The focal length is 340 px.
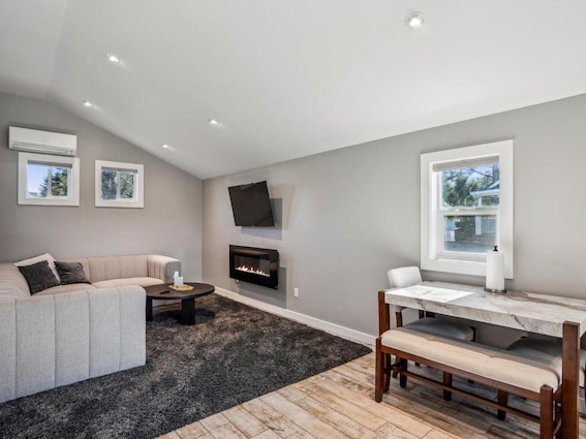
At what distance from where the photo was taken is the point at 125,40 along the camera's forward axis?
2.99 m

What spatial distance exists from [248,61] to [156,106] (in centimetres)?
184

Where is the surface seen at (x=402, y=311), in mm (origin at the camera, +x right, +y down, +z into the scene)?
(1042, 874, 3225)

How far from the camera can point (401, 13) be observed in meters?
2.02

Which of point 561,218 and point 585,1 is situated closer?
point 585,1

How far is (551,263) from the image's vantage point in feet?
7.81

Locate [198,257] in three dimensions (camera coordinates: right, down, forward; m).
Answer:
(-1.80, 0.73, 6.53)

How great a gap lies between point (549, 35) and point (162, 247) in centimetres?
585

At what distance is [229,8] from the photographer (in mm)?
2323

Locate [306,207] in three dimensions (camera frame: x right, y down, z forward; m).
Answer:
(0.17, -0.16, 4.29)

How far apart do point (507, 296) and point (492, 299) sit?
0.15 meters

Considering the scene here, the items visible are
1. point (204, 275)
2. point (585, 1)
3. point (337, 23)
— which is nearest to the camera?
point (585, 1)

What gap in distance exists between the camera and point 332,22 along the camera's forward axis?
87.2 inches

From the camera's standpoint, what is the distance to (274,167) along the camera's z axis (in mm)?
4783

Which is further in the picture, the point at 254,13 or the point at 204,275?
the point at 204,275

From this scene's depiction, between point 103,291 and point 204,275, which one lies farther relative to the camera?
point 204,275

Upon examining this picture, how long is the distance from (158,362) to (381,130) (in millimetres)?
3010

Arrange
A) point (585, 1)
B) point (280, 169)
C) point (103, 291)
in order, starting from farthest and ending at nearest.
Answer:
1. point (280, 169)
2. point (103, 291)
3. point (585, 1)

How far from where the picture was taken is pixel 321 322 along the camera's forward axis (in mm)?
4057

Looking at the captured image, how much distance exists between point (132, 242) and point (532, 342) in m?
5.58

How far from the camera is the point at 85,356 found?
8.87ft

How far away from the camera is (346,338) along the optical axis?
12.1ft

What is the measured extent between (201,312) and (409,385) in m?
3.04
